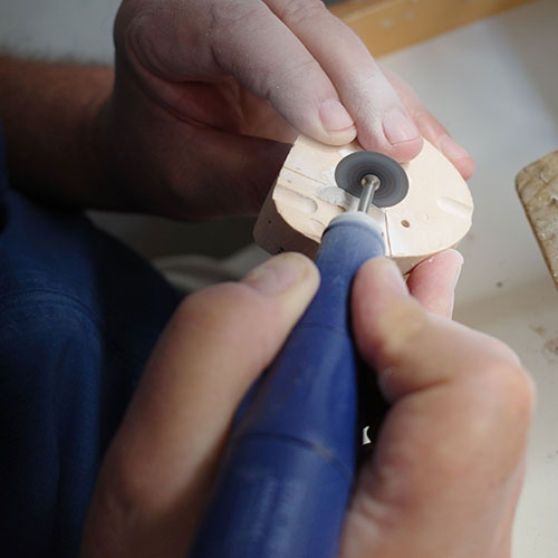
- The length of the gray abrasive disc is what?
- 0.023 meters.
